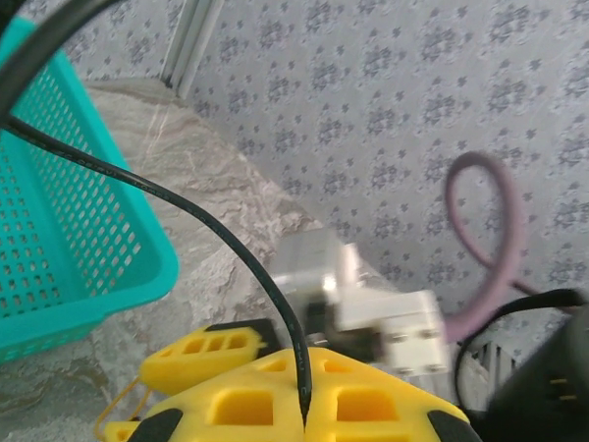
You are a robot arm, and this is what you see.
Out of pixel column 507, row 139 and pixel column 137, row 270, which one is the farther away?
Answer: Pixel column 507, row 139
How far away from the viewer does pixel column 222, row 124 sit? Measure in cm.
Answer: 73.3 centimeters
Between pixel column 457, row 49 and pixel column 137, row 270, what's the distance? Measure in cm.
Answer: 48.8 centimeters
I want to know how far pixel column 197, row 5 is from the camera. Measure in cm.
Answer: 64.5 centimeters
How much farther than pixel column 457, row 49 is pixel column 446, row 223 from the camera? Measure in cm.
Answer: 8.4 centimeters
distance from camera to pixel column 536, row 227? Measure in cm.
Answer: 54.0 centimeters
